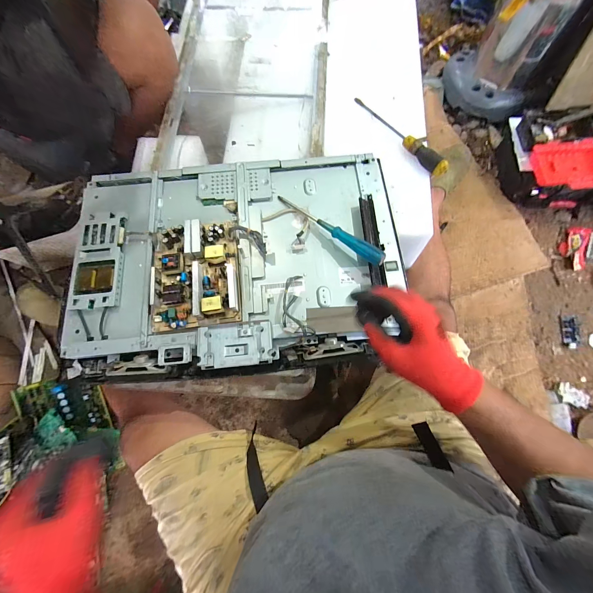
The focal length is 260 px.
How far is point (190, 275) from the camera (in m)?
0.458
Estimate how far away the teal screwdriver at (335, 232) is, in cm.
49.5
